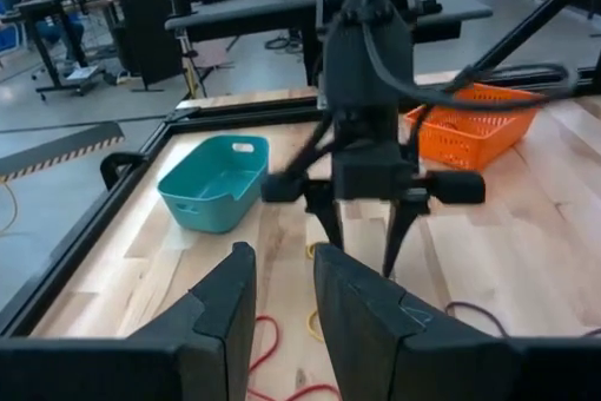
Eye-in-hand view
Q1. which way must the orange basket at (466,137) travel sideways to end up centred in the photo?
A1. Left.

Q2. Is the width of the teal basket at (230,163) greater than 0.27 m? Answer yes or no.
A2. No.

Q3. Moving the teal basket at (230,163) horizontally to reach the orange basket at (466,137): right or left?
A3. Right.

